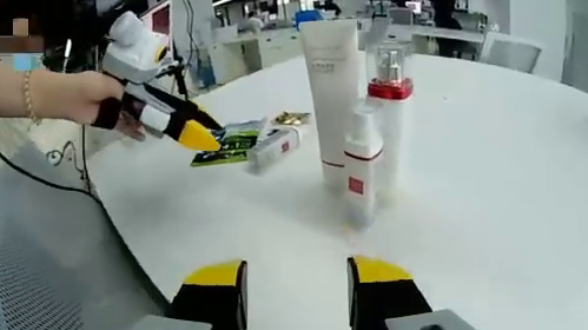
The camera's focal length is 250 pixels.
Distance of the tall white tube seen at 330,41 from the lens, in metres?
About 0.22 m from the camera.

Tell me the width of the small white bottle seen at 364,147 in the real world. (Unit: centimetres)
About 3 cm, judging by the image.

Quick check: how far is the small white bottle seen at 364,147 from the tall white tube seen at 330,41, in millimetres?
Somewhere around 106 mm.

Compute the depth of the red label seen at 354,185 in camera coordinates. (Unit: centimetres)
Roughly 22 cm.

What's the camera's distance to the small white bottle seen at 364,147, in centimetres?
The depth is 19 cm.

